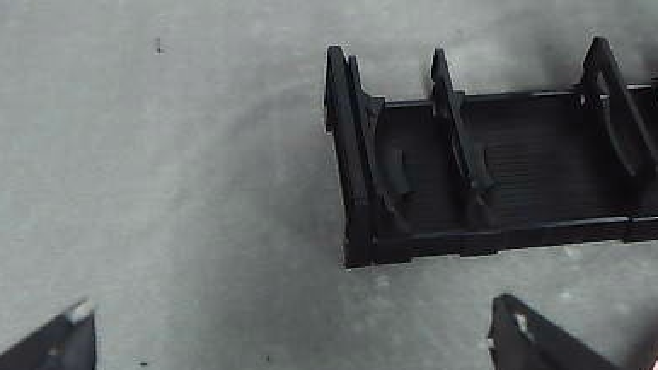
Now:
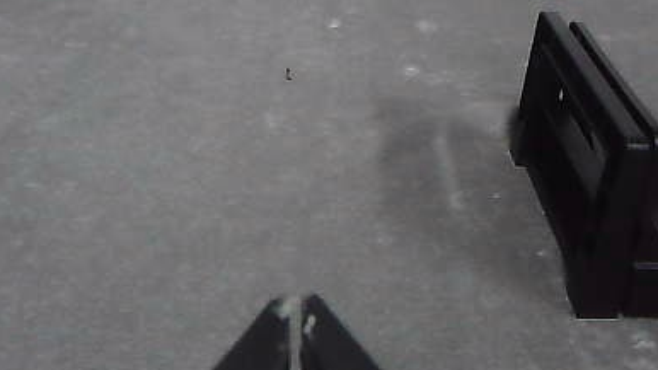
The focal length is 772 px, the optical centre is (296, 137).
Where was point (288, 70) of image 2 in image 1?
[159, 41]
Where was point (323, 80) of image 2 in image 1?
[186, 50]
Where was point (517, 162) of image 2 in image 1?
[326, 129]
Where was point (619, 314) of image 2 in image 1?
[372, 262]
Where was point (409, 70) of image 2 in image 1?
[256, 28]
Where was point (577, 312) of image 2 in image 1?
[346, 265]
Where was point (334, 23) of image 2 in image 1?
out of view
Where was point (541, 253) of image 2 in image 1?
[331, 217]
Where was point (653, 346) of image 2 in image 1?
[387, 285]
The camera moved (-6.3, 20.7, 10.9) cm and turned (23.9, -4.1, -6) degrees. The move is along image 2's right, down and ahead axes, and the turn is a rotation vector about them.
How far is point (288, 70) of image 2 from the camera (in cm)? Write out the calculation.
In image 1: (159, 41)
Lens distortion: small
With the camera's turn undone = (159, 41) rotated by (-23.9, 4.1, 6) degrees = (206, 358)
Disparity in y = 358 - 70 = 288 px
Pixels from centre = 358 - 137 = 221 px
Depth = (focal length * move down - pixels from centre * move ahead) / disparity = (772 * 20.7 - 221 * 10.9) / 288 = (15980.4 - 2408.9) / 288 = 13571.5 / 288 = 47.1 cm
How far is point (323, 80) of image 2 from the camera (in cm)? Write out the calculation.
In image 1: (186, 50)
Lens distortion: small
With the camera's turn undone = (186, 50) rotated by (-23.9, 4.1, 6) degrees = (232, 370)
Disparity in y = 370 - 80 = 290 px
Pixels from centre = 370 - 137 = 233 px
Depth = (focal length * move down - pixels from centre * move ahead) / disparity = (772 * 20.7 - 233 * 10.9) / 290 = (15980.4 - 2539.7) / 290 = 13440.7 / 290 = 46.3 cm
